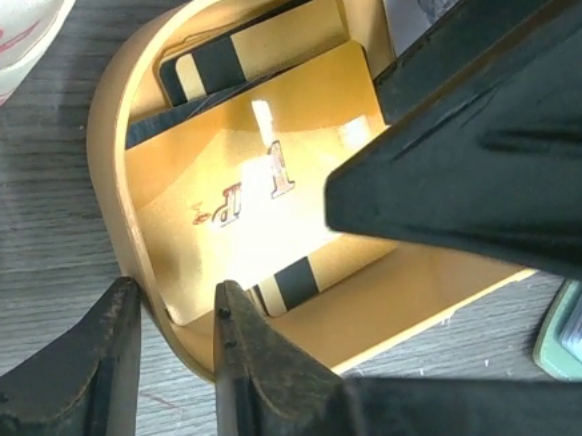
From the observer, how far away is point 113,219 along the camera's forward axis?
13.8 centimetres

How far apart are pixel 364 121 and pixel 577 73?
0.082m

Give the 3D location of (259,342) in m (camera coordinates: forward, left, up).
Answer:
(0.099, 0.006, -0.021)

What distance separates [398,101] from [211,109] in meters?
0.059

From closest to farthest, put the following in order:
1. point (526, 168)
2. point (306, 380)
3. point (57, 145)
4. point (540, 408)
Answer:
point (540, 408), point (306, 380), point (526, 168), point (57, 145)

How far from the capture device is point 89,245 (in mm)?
159

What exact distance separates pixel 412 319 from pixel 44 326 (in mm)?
107

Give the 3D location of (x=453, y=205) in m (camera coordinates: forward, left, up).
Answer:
(0.119, -0.031, 0.002)

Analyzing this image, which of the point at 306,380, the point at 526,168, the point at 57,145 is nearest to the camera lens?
the point at 306,380

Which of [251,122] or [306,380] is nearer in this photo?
[306,380]

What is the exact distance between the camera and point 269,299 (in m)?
0.183

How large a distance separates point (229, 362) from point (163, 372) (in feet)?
0.284

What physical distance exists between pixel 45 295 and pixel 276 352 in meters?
0.090

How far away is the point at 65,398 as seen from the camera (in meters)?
0.069

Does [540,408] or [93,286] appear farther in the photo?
[93,286]

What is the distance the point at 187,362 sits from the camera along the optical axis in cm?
14.1

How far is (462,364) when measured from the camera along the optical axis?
249 mm

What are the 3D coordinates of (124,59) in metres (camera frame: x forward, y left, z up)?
(0.130, 0.039, 0.037)

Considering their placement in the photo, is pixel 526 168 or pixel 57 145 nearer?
pixel 526 168

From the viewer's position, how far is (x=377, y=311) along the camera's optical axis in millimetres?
182

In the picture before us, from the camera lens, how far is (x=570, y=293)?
26.8 cm

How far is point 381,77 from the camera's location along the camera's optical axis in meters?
0.181

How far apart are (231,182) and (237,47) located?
3.8cm
